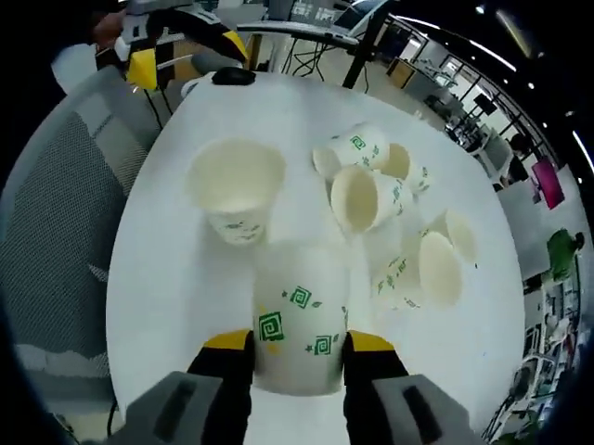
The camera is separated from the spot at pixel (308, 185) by 23.6 cm.
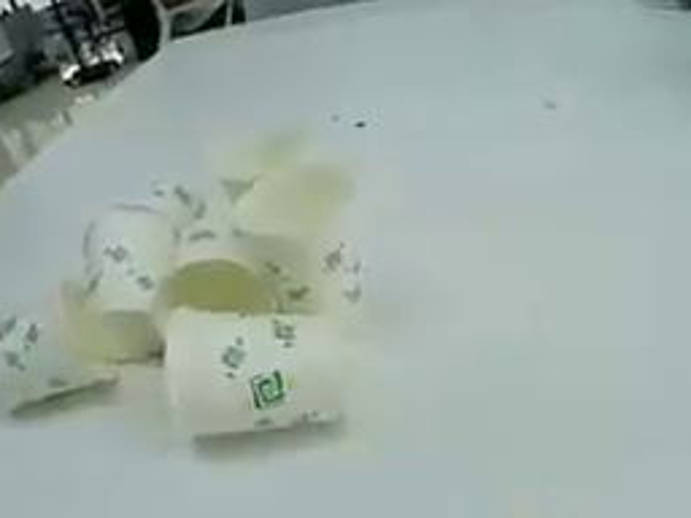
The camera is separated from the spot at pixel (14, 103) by 425.5 cm.
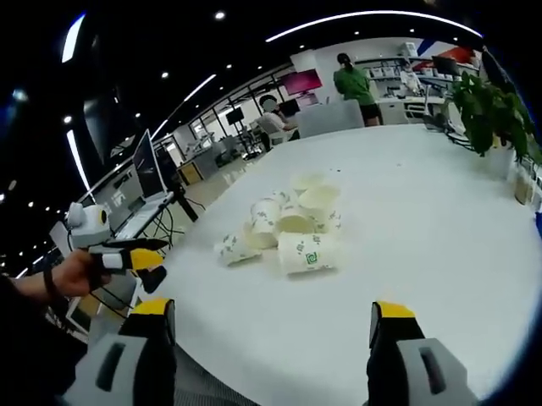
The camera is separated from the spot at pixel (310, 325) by 20.8 cm.
